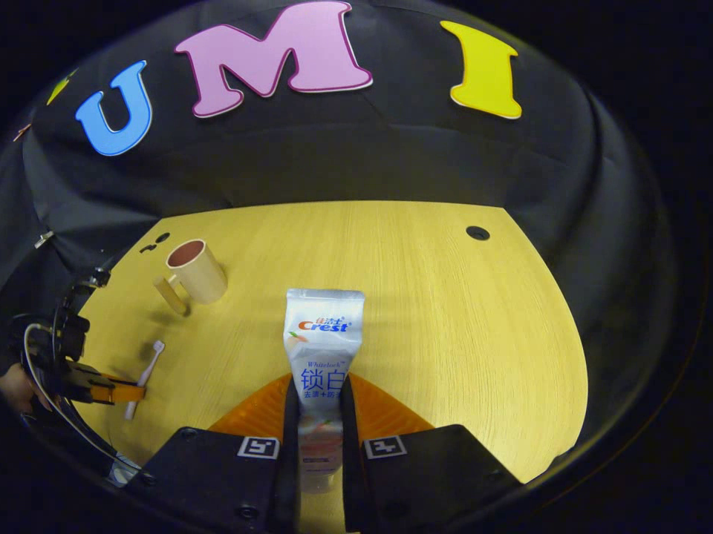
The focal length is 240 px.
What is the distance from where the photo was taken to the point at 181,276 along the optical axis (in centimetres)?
29.8

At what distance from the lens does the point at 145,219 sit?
1.918 ft

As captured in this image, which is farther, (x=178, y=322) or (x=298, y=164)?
(x=298, y=164)

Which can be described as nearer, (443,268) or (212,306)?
(212,306)

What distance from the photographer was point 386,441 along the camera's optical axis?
2.60 inches

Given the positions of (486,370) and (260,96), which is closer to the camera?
(486,370)

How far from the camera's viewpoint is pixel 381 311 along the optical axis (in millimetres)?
356

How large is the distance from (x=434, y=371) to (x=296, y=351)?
0.755ft

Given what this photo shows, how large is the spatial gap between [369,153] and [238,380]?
532mm

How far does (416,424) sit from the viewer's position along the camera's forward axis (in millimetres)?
84

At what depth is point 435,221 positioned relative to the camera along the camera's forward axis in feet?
1.766

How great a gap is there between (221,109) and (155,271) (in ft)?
1.461

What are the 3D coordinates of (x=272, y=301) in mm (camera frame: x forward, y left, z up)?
(363, 133, -63)

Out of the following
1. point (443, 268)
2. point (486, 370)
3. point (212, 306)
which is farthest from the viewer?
point (443, 268)

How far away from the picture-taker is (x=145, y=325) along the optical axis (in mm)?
304

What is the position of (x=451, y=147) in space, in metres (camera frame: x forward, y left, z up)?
(0.438, -0.221, 0.294)

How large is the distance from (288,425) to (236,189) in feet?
2.077

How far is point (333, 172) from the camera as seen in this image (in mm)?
518

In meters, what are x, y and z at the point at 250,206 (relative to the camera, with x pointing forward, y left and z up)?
(0.607, 0.291, 0.197)

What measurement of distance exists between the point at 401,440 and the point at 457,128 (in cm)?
55.5

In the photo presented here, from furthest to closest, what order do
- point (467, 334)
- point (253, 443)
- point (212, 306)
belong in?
point (212, 306)
point (467, 334)
point (253, 443)

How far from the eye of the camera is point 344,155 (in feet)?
1.555

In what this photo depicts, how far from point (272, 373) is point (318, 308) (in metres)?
0.213
